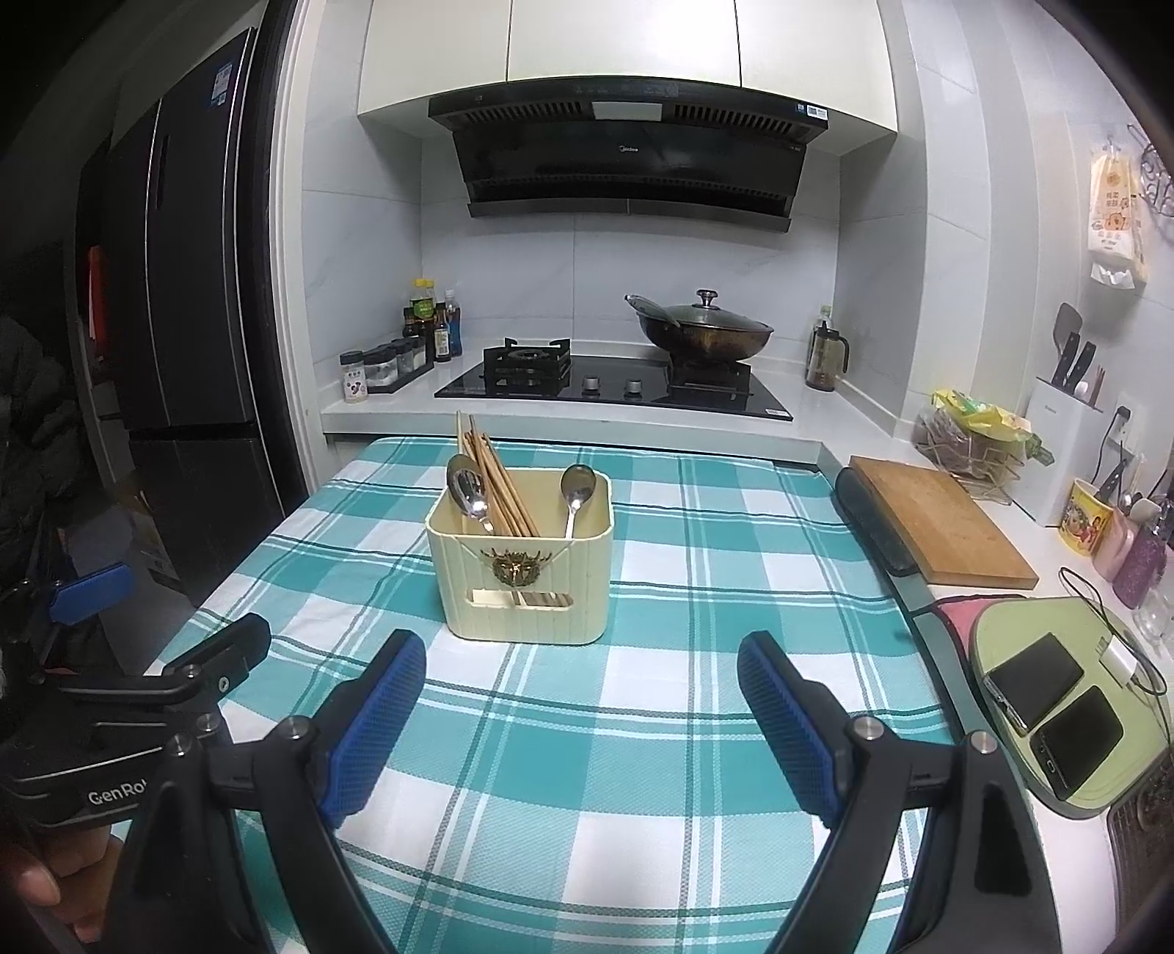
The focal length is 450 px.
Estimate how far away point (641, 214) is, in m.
1.058
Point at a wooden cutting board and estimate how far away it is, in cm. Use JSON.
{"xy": [955, 544], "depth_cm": 41.2}
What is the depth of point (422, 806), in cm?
26.4
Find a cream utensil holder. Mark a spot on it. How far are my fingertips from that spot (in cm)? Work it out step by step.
Where the fingertips would meet: pixel (583, 632), depth ≈ 12.9 cm
Cream utensil holder: pixel (483, 574), depth ≈ 37.4 cm
Ahead = object depth - fingertip depth = 37.4 - 12.9 = 24.5 cm
Right of the fingertips ≈ -8.3 cm
Down from the fingertips ≈ 2.1 cm
Straight-line distance = √(ahead² + right² + down²) = √(24.5² + (-8.3)² + 2.1²) = 26.0 cm
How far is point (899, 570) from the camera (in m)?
0.434
